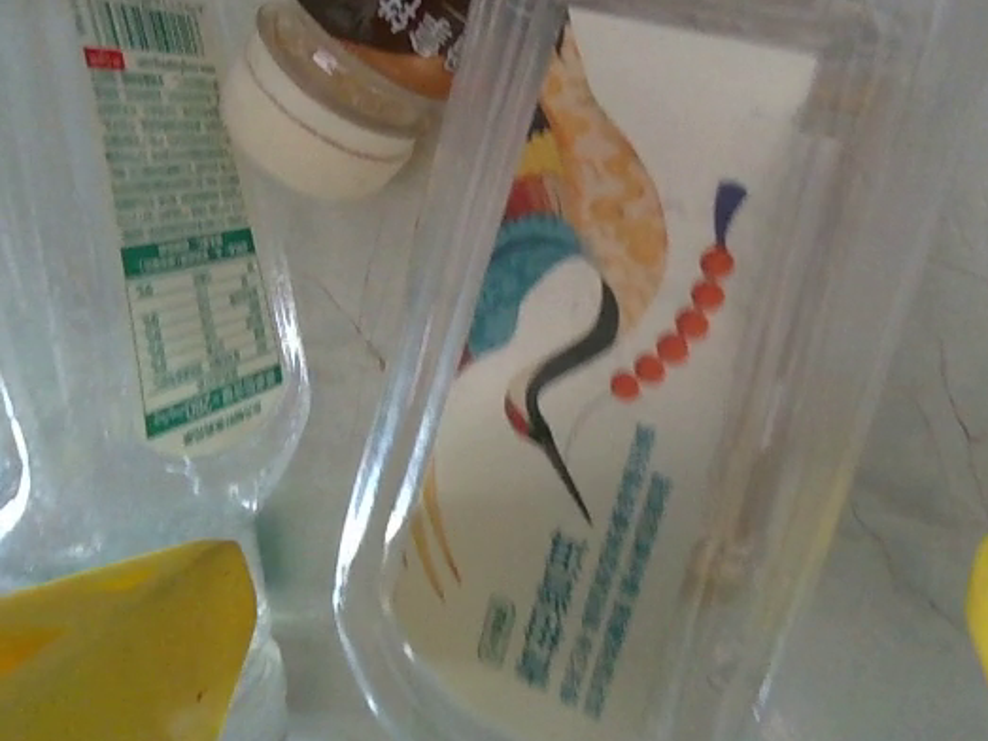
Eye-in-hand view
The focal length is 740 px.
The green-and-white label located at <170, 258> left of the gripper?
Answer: yes
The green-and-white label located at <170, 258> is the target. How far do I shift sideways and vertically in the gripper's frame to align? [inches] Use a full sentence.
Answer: The alignment correction needed for the green-and-white label located at <170, 258> in the gripper's own frame is 2.8 in to the left and 1.0 in up.
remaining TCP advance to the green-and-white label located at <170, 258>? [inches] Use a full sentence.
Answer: The remaining forward travel before the fingers are even with the green-and-white label located at <170, 258> is 1.6 in.
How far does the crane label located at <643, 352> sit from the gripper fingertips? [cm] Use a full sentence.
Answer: The gap from the gripper tips to the crane label located at <643, 352> is around 3.6 cm.
